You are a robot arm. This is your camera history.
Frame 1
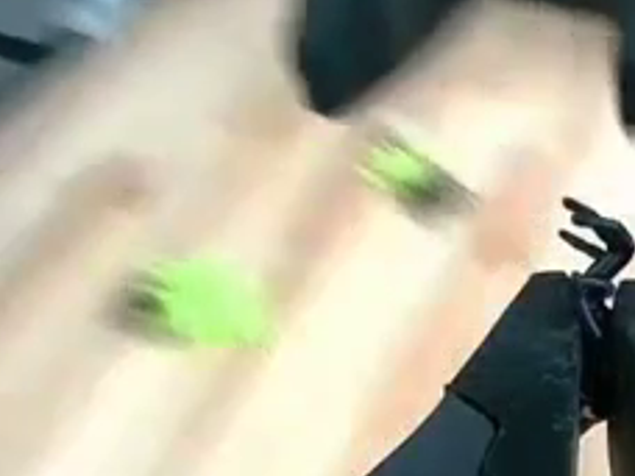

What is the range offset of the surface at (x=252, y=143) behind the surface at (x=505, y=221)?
~2.3 inches
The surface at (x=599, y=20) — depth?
~18.7 inches
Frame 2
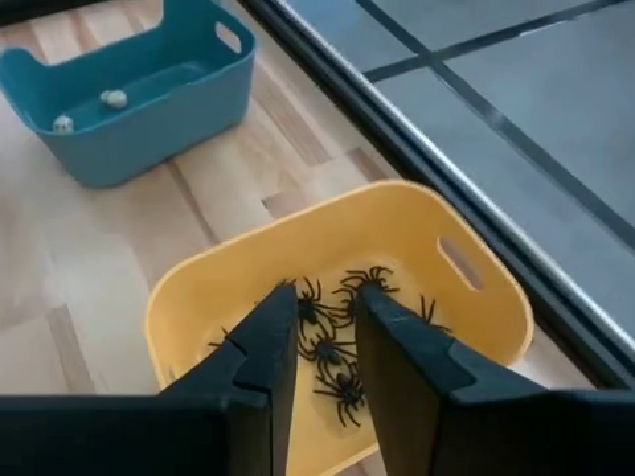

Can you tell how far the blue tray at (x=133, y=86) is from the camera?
~12.9 inches
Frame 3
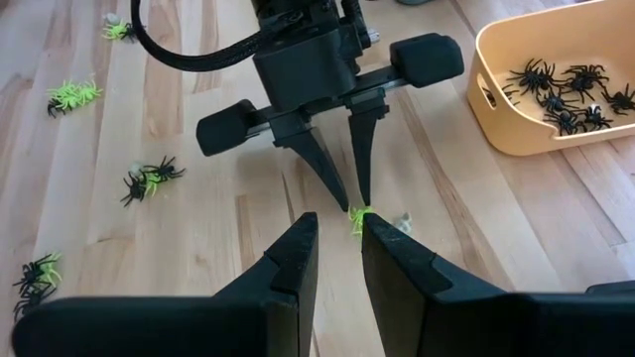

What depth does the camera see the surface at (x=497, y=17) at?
~13.3 inches
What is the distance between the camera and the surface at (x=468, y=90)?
~11.2 inches
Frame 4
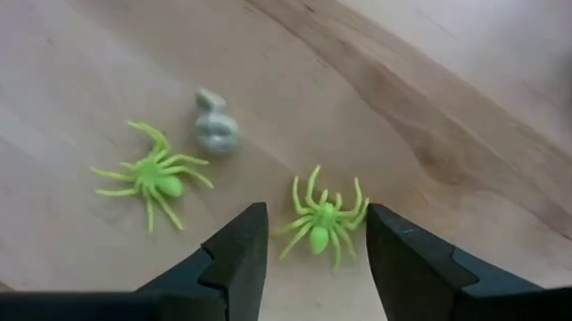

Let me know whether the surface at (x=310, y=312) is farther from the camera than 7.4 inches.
no
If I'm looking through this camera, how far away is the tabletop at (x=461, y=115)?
~4.3 inches
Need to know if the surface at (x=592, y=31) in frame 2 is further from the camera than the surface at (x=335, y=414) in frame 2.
yes
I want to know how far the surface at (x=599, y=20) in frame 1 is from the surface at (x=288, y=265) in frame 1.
~9.1 inches
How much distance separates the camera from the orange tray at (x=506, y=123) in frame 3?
~9.2 inches
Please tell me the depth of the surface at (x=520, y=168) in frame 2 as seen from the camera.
~59.3 inches
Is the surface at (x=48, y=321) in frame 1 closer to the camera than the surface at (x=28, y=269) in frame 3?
no
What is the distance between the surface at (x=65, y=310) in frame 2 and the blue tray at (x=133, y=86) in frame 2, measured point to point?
~7.3 inches
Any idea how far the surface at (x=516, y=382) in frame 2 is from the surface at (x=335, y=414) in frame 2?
~6.4 inches
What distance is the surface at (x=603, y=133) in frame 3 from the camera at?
~8.9 inches
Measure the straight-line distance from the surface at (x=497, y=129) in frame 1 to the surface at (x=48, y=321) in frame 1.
~8.1 inches
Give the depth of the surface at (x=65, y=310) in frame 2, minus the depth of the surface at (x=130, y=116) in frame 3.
-3.8 inches
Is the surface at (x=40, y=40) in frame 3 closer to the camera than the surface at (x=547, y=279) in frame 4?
no
